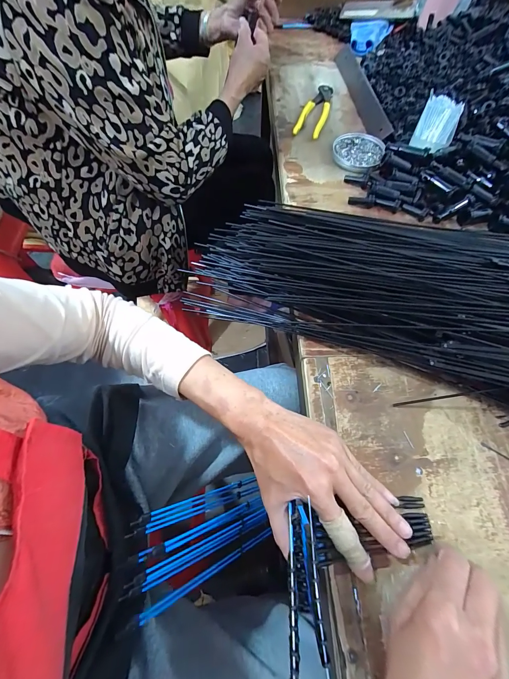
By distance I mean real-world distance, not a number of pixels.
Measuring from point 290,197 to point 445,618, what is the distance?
49.9 cm

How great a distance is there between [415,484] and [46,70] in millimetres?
641

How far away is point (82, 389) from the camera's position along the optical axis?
43.9 cm

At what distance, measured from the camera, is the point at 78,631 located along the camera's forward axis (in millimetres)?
307

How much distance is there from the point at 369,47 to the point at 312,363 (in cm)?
75.9

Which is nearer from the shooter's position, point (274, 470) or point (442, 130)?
point (274, 470)

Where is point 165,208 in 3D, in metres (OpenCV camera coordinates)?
(-0.180, -0.264, 0.593)

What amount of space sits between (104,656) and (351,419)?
1.173ft

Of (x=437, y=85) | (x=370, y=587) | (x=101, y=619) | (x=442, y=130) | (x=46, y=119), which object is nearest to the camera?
(x=370, y=587)

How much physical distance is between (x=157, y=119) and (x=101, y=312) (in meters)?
0.320

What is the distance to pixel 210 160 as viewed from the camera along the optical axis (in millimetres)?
533

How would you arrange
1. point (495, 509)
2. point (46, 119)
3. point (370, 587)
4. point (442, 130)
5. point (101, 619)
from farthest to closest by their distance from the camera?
point (442, 130), point (46, 119), point (101, 619), point (495, 509), point (370, 587)

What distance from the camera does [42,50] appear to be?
0.354 meters

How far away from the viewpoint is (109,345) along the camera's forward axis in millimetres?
342

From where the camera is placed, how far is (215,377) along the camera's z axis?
0.315 metres

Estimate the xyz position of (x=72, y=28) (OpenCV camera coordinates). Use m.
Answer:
(-0.213, -0.363, 0.344)

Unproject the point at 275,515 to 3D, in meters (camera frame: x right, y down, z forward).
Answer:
(0.019, 0.163, 0.272)

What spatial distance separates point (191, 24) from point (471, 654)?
3.404 ft

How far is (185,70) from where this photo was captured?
1520mm

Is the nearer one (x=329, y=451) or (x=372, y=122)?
(x=329, y=451)

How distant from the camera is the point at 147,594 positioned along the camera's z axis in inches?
14.40

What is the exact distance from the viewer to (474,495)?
290mm

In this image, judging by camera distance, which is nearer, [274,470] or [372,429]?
[274,470]
